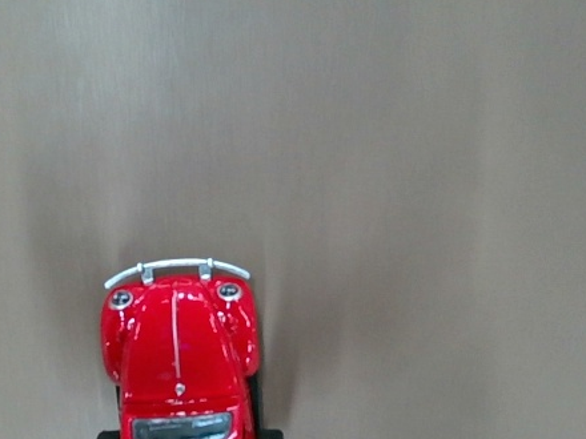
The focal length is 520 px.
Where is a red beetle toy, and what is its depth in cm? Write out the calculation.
Position in the image: (180, 331)
Edges: (122, 424), (253, 414)
Size in pixels = √((253 - 122)² + (424 - 414)²) = 131 px
Actual size ≈ 3.5 cm
Depth = focal length · actual size / size in pixels = 520 · 3.5 / 131 = 13.9 cm
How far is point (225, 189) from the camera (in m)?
0.160
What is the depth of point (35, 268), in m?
0.162
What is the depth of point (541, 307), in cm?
16.7
